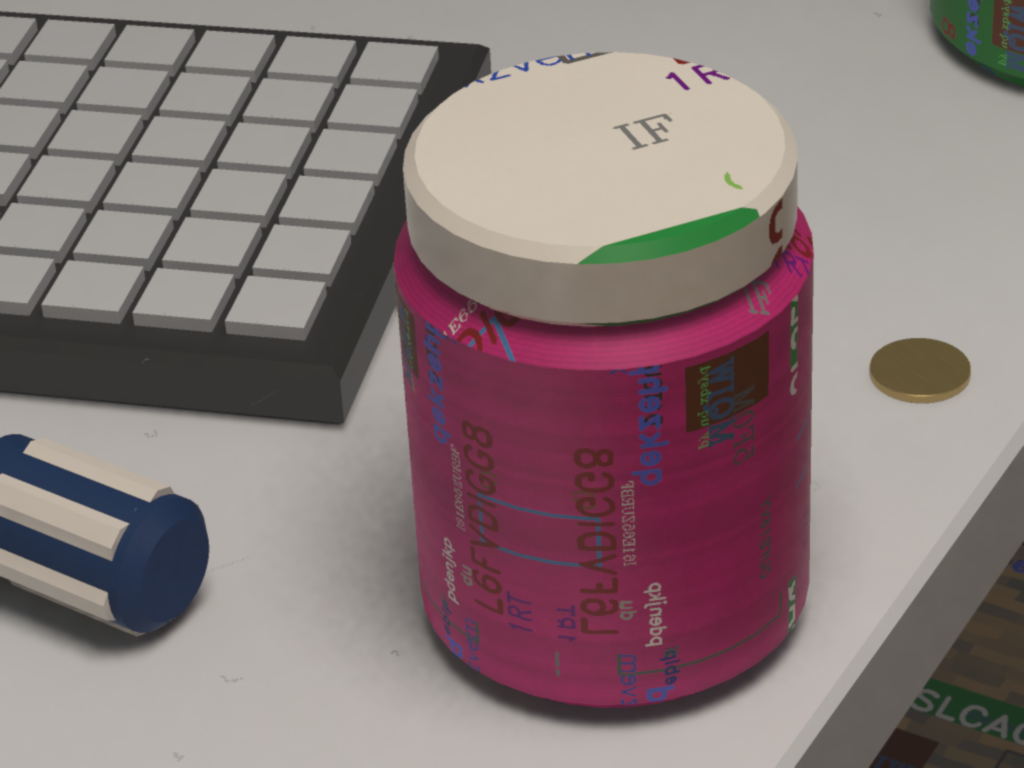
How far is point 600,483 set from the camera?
48.8 centimetres

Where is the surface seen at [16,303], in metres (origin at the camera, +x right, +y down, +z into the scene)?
(-0.098, -0.016, 0.604)

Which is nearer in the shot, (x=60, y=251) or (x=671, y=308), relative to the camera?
(x=671, y=308)

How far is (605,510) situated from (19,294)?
166 millimetres

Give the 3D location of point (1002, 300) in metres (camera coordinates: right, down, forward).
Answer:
(0.100, -0.017, 0.618)

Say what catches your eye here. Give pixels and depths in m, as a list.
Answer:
- coin (920, 370): 0.597 m

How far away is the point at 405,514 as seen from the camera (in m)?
0.571

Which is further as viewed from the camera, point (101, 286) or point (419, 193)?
point (101, 286)

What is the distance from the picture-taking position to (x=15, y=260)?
61.6cm

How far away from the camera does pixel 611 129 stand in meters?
0.495

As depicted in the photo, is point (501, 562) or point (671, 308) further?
point (501, 562)

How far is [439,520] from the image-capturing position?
51.3 centimetres

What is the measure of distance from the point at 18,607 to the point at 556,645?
0.107m

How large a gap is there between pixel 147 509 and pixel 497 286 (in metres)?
0.092

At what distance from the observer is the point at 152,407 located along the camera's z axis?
0.602 meters

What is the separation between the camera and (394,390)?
603 millimetres

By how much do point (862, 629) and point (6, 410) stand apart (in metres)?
0.179

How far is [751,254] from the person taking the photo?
47.8 cm
